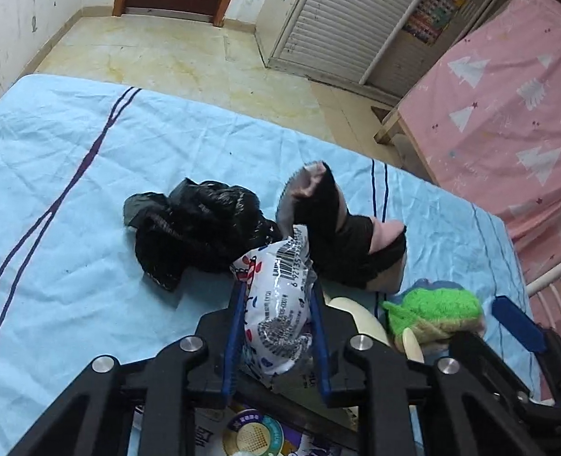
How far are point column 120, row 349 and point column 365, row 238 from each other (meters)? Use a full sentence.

Point column 120, row 349 and point column 365, row 238 sit about 0.130 meters from each other.

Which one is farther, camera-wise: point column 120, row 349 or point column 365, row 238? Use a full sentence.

Of point column 120, row 349 and point column 365, row 238, the one farther from the camera is point column 365, row 238.

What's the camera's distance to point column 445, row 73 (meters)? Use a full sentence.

From where the picture was taken, point column 445, row 73 is about 1.239 meters away.

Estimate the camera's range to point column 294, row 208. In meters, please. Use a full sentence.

In camera coordinates, point column 294, row 208 has a depth of 0.126 meters.

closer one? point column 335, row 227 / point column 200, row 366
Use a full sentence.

Of point column 200, row 366 and point column 335, row 227, the one nearer the lens is point column 200, row 366.

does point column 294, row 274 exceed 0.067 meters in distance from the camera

Yes

